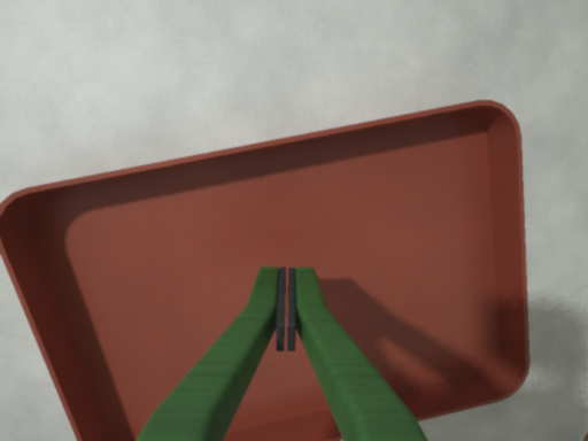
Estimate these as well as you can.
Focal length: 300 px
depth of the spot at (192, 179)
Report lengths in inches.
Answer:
Somewhere near 5.3 in.
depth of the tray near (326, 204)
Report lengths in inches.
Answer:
Somewhere near 5.6 in.
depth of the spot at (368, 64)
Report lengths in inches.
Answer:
Somewhere near 5.3 in.
